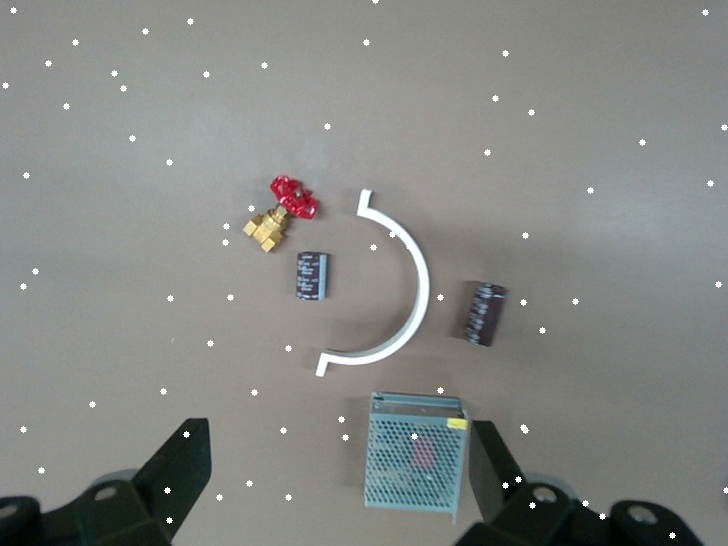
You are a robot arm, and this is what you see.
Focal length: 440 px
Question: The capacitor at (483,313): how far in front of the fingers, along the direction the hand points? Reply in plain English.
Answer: Along the tool axis, the capacitor at (483,313) sits beyond the tool tip by 27.8 cm.

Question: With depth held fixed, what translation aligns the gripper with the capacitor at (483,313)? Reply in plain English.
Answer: In the wrist camera view, aligning the jaws with the capacitor at (483,313) takes a move of 12.6 cm right and 0.2 cm up.

